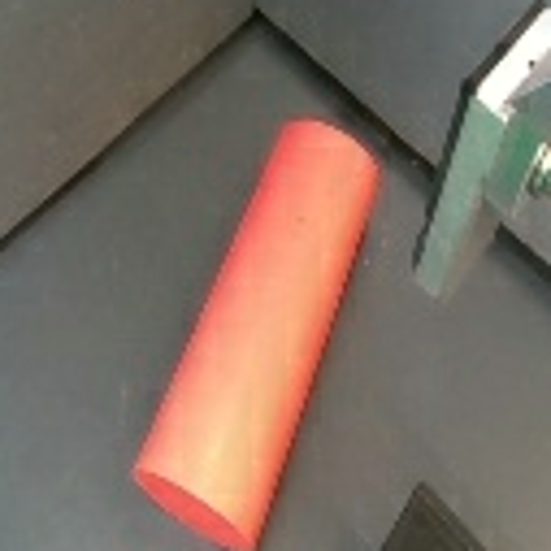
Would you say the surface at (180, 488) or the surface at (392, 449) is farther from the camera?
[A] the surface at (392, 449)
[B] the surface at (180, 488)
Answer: A
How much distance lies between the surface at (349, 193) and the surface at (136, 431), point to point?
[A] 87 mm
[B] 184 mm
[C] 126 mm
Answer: C
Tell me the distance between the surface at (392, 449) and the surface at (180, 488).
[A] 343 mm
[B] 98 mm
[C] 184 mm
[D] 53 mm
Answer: B
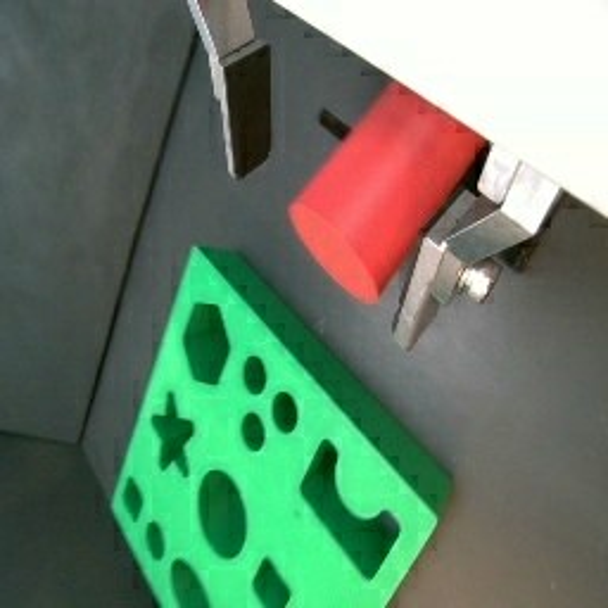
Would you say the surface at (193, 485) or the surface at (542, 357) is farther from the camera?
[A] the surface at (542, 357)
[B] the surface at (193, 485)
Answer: B
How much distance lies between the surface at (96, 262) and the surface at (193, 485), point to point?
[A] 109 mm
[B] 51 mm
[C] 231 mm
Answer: C
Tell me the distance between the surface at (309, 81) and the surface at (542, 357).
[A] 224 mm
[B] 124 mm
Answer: A
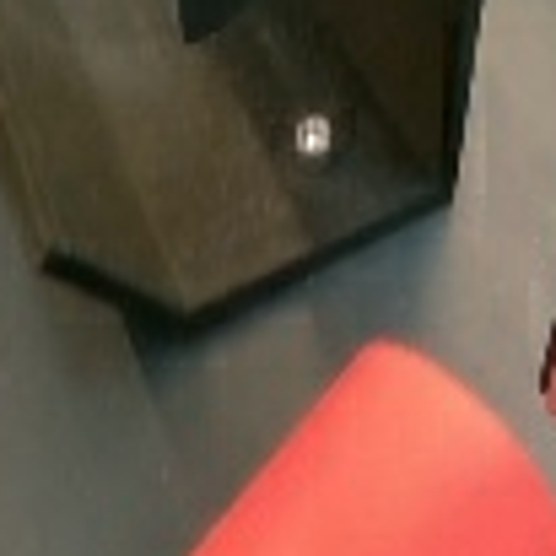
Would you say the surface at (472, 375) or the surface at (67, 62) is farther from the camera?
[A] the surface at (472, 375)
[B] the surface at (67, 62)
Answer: B
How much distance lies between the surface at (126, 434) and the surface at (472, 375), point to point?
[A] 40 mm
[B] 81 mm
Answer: B
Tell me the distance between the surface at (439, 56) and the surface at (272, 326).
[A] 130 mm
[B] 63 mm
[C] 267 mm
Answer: B
